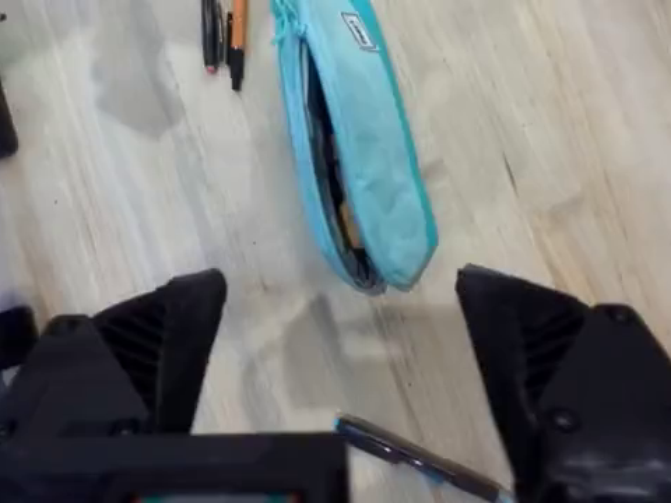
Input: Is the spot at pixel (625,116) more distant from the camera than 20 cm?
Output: yep
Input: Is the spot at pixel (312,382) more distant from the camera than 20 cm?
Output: yep
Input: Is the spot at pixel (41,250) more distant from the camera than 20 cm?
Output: yep
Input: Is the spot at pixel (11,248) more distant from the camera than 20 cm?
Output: yep
